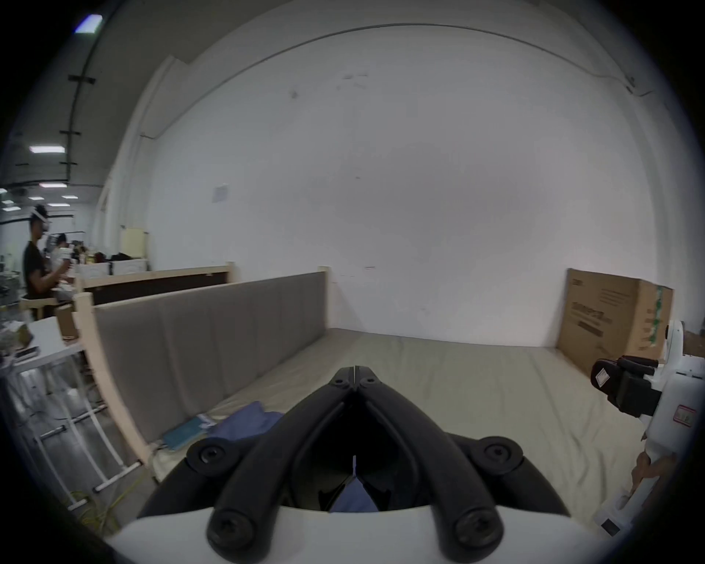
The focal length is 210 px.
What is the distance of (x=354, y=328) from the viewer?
1.279m

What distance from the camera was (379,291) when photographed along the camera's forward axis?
1.203m

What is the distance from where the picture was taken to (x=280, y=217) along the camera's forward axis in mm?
1350

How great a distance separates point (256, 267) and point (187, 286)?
53.9 centimetres

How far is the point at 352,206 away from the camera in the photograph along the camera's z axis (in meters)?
1.193

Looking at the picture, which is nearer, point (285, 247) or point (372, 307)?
point (372, 307)

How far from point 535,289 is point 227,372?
1.517 metres

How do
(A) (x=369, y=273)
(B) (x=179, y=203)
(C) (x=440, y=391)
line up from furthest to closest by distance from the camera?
(B) (x=179, y=203) > (A) (x=369, y=273) > (C) (x=440, y=391)

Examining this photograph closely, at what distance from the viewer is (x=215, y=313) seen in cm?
51.2

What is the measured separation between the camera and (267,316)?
72.8 cm

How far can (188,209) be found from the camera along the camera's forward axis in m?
1.714

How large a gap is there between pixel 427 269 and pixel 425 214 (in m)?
0.309

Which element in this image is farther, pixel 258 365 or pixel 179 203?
pixel 179 203

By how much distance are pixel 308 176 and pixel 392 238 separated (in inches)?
27.40

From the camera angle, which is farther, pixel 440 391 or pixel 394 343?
pixel 394 343

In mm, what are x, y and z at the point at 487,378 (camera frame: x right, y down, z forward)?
(547, 387, 680)

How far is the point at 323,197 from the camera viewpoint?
1.241m

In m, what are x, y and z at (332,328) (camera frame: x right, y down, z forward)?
(-0.129, 0.286, 1.281)

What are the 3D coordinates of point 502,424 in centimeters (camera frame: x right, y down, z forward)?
(44.0, 41.6, 41.6)

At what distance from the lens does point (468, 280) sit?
1.037m

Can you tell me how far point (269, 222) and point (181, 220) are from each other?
4.689 ft

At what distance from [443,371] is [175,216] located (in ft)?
9.668

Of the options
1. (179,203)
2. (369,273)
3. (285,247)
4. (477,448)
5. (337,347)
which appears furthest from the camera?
(179,203)
